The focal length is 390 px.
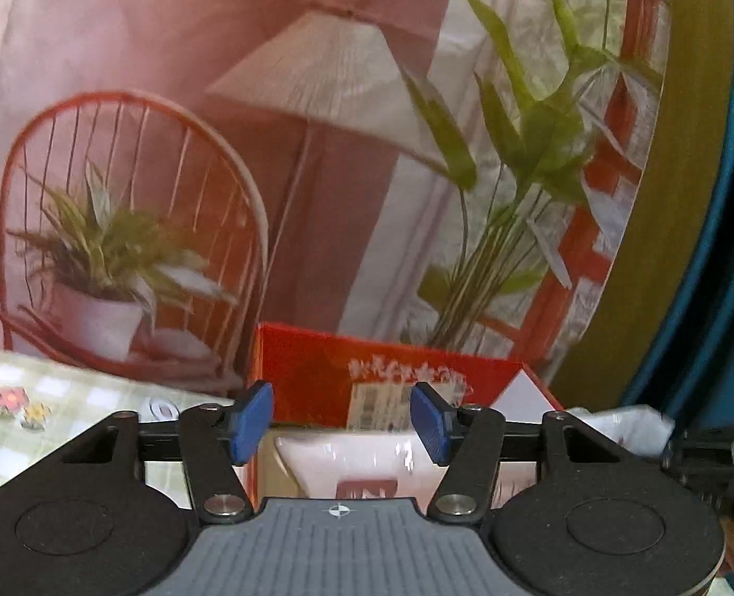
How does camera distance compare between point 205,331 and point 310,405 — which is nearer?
point 310,405

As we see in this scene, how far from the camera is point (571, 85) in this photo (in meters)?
0.408

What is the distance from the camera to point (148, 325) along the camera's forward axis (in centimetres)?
43.4

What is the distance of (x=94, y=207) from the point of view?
36.9cm

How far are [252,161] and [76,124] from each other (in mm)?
237

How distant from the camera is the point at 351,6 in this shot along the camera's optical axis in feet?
1.075

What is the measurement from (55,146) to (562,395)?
90.3 centimetres

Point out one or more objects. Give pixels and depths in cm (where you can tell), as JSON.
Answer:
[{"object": "blue curtain", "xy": [730, 255]}, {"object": "red box", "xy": [327, 377], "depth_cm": 37.5}, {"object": "pack", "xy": [363, 459]}]

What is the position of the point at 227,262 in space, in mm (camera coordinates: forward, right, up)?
(430, -163, 41)

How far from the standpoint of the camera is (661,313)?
24.32 inches

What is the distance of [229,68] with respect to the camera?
13.28 inches

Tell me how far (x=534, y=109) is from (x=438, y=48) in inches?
5.99

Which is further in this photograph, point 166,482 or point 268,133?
point 268,133

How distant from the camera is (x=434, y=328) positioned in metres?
0.567

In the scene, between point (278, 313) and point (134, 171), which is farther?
point (278, 313)

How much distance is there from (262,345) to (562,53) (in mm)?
518

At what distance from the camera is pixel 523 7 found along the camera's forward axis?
1.150 feet

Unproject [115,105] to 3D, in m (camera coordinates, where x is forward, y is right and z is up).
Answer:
(0.330, -0.284, 0.221)
